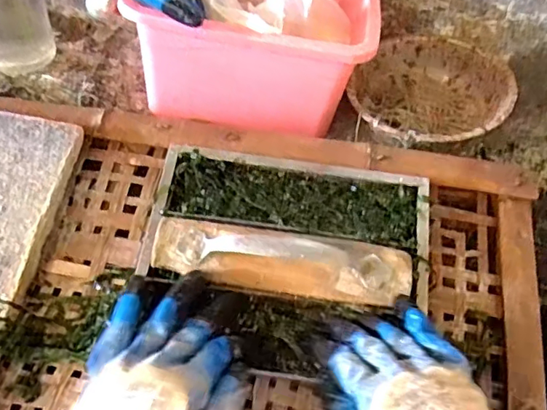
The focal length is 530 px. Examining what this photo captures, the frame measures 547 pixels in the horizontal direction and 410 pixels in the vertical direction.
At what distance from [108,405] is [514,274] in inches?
14.22

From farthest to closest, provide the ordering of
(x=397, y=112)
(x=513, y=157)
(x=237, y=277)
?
1. (x=513, y=157)
2. (x=397, y=112)
3. (x=237, y=277)

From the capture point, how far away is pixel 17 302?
0.445m

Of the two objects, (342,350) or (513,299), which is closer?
(342,350)

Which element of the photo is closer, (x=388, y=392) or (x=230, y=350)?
(x=388, y=392)

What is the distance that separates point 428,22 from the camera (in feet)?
2.351

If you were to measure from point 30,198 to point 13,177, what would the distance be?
3.0cm

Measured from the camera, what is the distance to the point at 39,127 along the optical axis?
515 mm

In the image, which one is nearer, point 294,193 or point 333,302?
point 333,302

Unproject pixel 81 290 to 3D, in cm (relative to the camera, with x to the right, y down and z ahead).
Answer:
(-17.0, 7.5, 47.1)

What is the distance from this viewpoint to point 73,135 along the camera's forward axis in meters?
0.513

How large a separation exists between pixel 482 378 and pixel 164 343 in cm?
26.6

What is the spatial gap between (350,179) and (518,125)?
451 millimetres

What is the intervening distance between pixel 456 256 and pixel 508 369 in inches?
4.23

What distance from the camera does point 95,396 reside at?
356mm

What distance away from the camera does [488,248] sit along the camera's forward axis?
0.525m

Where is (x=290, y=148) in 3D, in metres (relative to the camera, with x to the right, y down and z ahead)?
(0.017, -0.057, 0.540)

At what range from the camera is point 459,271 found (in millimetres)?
495

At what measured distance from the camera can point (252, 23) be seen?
1.719 feet

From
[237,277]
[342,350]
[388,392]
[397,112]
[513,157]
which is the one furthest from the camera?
[513,157]

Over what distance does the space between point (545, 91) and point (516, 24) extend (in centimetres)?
12.4

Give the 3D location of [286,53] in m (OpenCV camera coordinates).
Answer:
(0.013, -0.155, 0.545)

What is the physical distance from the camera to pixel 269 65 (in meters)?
0.565
